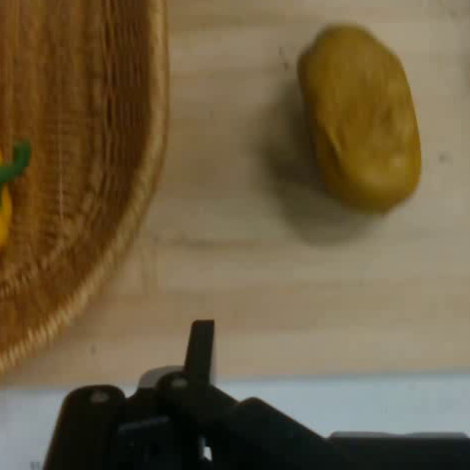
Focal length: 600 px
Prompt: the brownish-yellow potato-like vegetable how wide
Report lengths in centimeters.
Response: 4.7

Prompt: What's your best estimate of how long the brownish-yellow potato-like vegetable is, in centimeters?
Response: 8.9

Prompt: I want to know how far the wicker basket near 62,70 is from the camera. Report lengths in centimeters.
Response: 33.8

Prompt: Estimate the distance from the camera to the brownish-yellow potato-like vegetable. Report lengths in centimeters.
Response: 27.6

